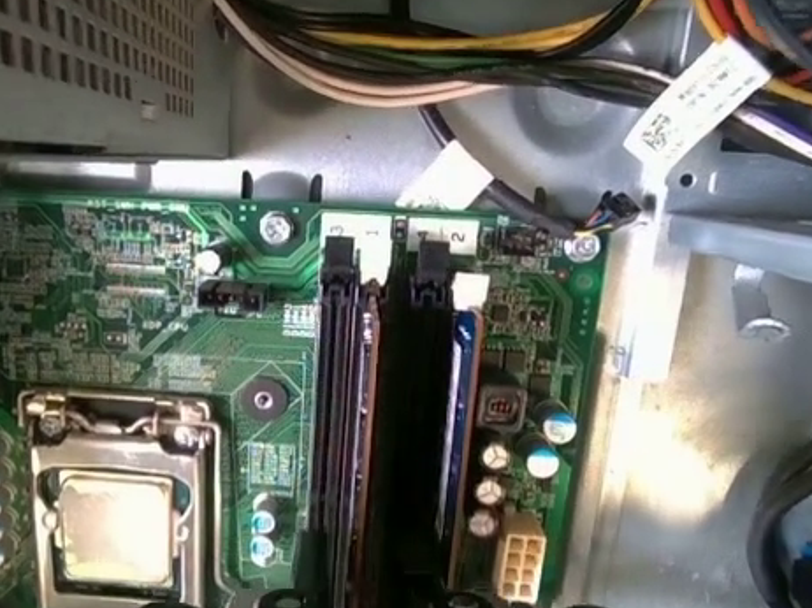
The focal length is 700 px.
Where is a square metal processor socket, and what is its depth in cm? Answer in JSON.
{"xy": [116, 515], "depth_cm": 18.4}
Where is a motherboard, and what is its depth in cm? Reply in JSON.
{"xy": [43, 413], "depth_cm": 17.8}
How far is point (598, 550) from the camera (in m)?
0.200
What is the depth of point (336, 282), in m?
0.157
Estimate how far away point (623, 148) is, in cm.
16.7
